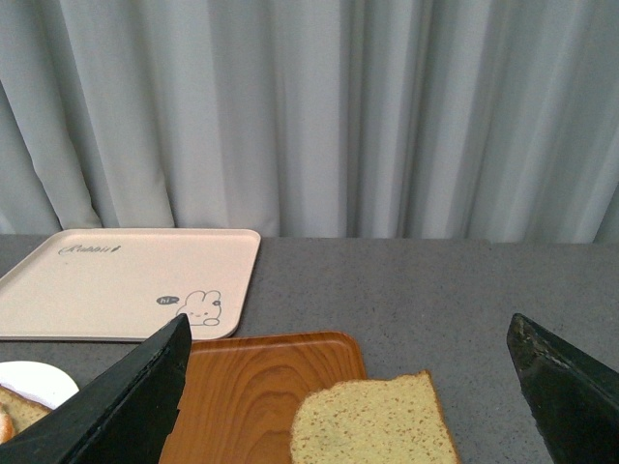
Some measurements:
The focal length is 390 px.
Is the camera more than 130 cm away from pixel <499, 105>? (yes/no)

No

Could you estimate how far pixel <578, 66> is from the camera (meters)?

The camera is 0.559 m from pixel <578, 66>.

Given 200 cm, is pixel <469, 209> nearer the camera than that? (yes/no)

Yes

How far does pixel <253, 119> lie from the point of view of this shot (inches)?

Around 23.7 in.

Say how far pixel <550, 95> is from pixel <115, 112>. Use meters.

About 0.654 m, straight-line.

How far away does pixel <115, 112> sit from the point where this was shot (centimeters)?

Looks like 57.7 cm.

